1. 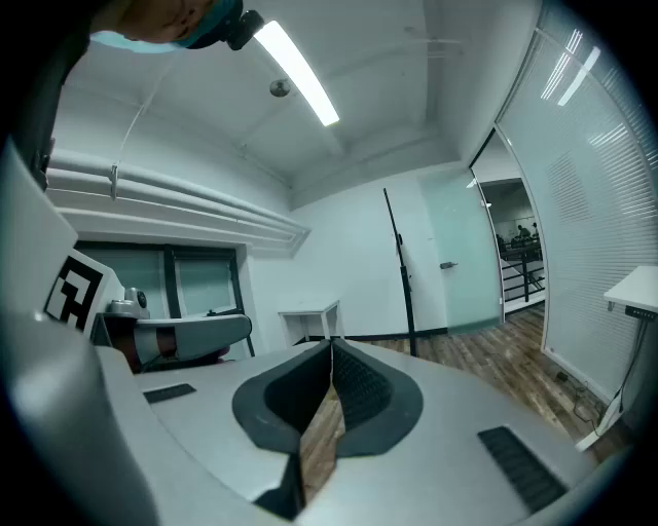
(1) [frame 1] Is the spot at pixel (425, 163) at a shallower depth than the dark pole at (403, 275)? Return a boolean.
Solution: False
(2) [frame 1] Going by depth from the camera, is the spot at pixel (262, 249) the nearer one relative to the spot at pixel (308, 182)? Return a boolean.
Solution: True
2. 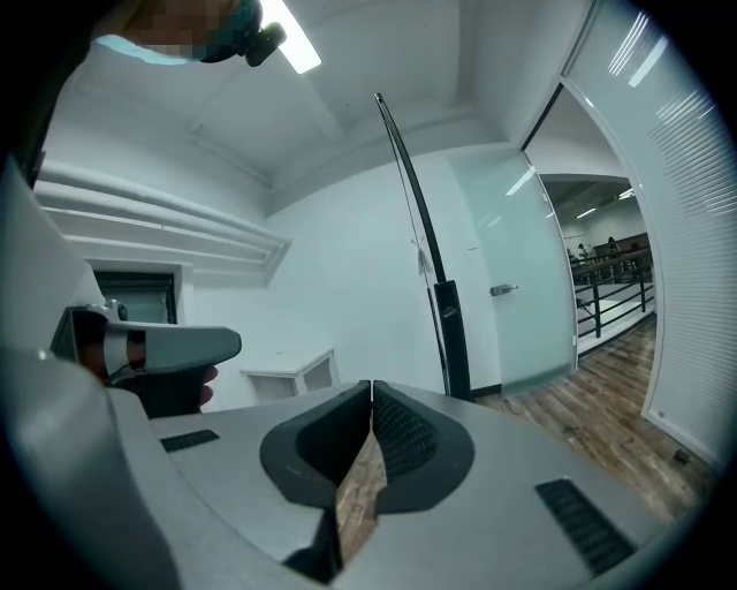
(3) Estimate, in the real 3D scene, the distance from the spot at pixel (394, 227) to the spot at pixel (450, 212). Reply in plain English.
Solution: I get 0.55 m.
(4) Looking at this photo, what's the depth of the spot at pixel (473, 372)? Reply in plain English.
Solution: Around 1.42 m.
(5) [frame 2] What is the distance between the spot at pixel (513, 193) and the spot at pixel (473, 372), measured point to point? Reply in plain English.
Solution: My estimate is 1.75 m.
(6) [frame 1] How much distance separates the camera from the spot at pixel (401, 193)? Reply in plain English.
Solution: Its depth is about 2.12 m.
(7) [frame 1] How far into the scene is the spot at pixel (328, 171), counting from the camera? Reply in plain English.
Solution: 2.66 m or so.
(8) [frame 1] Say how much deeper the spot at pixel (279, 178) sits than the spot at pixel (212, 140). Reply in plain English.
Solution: Close to 1.21 m.
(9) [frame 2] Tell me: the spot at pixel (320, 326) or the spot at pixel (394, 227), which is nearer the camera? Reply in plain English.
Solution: the spot at pixel (394, 227)
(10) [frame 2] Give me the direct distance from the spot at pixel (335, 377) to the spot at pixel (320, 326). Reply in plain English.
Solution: That's roughly 0.58 m.
